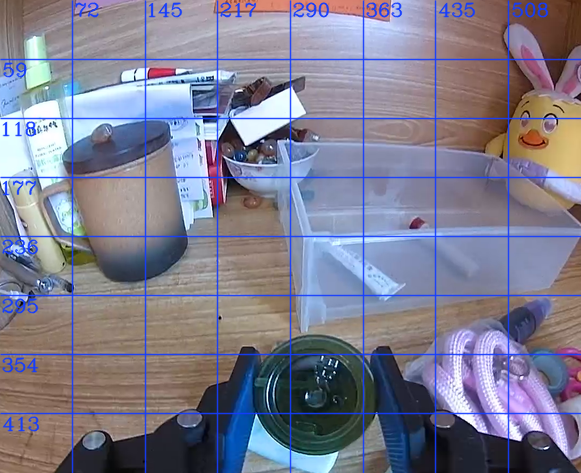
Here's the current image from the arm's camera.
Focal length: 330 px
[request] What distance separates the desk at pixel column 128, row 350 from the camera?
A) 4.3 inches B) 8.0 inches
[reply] B
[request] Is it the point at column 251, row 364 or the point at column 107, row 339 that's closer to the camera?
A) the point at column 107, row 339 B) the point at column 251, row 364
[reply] B
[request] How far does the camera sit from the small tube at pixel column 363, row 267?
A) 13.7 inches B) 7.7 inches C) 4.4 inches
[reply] B
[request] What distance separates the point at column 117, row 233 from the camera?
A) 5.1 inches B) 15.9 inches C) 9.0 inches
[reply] C
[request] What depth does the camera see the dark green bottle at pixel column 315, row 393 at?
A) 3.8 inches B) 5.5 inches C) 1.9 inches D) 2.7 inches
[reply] A
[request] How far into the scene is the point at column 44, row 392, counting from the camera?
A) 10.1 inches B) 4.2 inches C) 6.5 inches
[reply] C
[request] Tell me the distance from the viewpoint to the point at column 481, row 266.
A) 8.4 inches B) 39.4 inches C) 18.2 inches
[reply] A
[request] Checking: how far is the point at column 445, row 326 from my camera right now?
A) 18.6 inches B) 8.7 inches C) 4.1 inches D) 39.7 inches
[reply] B
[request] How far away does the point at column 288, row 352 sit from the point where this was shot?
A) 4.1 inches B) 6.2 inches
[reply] A
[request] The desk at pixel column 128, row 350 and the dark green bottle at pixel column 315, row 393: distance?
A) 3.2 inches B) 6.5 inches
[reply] B
